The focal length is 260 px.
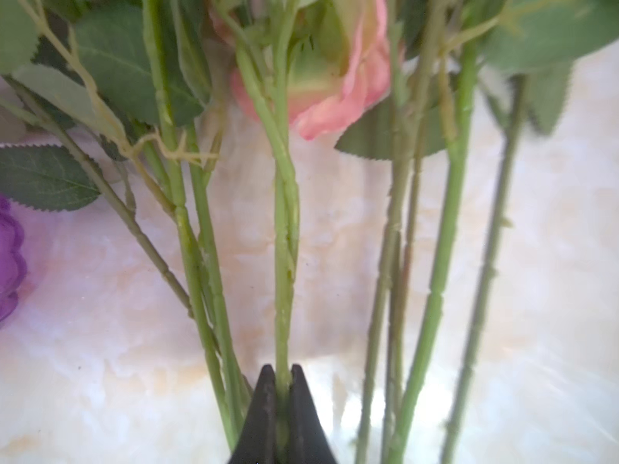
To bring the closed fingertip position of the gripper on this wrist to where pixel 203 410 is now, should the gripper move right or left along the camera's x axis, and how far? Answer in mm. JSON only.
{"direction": "left", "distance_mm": 40}

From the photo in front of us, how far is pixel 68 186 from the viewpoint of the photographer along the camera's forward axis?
0.102m

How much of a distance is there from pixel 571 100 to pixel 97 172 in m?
0.216

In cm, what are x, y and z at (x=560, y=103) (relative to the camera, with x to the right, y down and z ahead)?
(10.9, -5.3, 12.8)

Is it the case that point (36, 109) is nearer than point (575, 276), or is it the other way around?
point (36, 109)

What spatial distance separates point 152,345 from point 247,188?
3.33 inches

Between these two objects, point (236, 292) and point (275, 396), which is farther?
point (236, 292)

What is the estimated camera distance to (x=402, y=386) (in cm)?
12.6

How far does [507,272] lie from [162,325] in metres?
0.164

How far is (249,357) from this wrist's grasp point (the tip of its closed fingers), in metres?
0.034

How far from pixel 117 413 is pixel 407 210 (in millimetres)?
168

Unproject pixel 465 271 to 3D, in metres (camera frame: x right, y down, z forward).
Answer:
(0.071, 0.017, 0.129)

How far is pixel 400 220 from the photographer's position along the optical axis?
123 mm

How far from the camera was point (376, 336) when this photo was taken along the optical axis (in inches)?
4.94

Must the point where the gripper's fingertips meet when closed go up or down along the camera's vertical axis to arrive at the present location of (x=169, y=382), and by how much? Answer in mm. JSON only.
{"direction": "down", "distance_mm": 18}

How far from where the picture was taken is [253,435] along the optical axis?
0.062 metres

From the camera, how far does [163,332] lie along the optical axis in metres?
0.119

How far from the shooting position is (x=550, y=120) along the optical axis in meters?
0.129

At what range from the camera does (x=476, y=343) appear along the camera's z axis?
0.424 ft

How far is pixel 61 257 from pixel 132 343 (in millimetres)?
53

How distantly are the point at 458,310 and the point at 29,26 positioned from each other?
0.208 meters

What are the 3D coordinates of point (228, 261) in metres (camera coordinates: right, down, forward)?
(-0.040, 0.013, 0.121)

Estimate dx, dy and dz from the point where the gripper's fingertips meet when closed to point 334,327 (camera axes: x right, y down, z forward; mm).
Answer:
(23, -9, 31)

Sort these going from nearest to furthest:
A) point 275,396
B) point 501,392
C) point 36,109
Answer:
point 275,396, point 36,109, point 501,392

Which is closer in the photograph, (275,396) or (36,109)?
(275,396)

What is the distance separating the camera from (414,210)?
0.126m

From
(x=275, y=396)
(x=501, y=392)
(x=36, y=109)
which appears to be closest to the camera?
(x=275, y=396)
